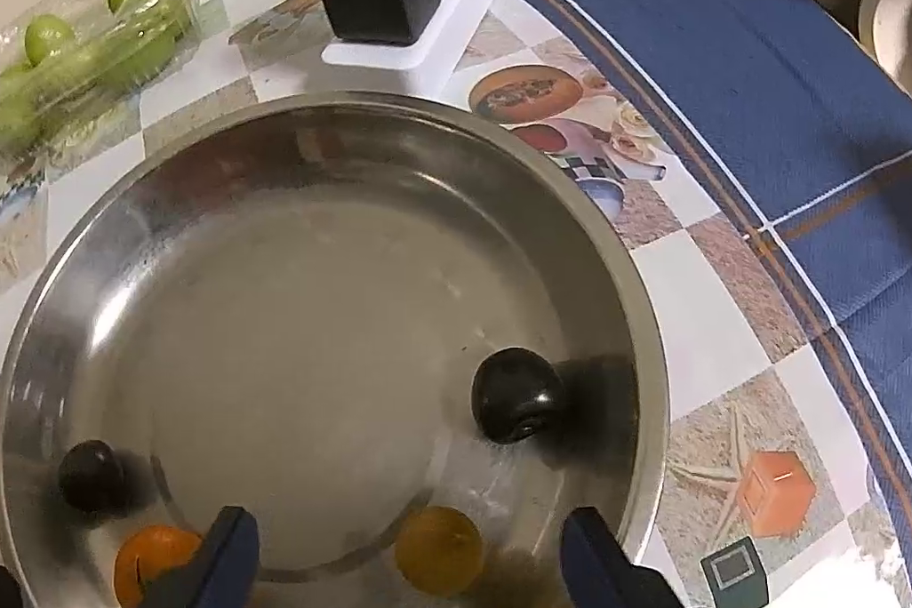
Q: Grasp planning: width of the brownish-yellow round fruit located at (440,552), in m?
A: 0.024m
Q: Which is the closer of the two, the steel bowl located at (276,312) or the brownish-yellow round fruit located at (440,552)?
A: The brownish-yellow round fruit
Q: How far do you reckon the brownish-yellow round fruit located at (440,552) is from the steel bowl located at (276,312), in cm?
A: 10.7cm
